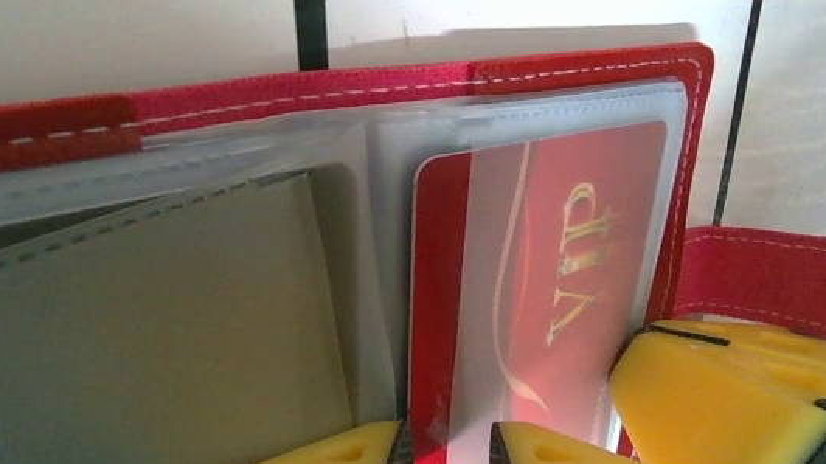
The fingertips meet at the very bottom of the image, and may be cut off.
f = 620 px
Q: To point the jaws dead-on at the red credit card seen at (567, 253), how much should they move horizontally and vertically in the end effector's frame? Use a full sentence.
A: Aligning the claw with the red credit card seen at (567, 253) in the tool frame takes 0.8in right and 0.9in up.
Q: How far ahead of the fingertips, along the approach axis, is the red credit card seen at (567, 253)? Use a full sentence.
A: To be level with the red credit card seen at (567, 253), the gripper must still advance 0.7in.
